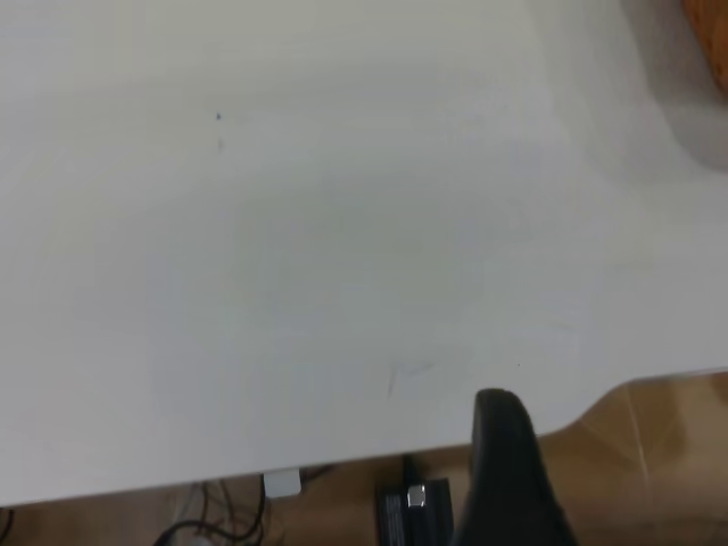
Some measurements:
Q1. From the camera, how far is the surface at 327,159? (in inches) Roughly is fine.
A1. 16 inches

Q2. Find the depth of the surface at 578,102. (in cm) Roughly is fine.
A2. 42 centimetres

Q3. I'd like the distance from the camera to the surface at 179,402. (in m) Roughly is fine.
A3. 0.36 metres

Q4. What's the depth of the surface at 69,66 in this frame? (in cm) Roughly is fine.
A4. 43 centimetres

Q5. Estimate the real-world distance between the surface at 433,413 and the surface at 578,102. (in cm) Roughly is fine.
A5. 21 centimetres

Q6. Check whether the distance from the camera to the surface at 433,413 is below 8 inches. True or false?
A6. false

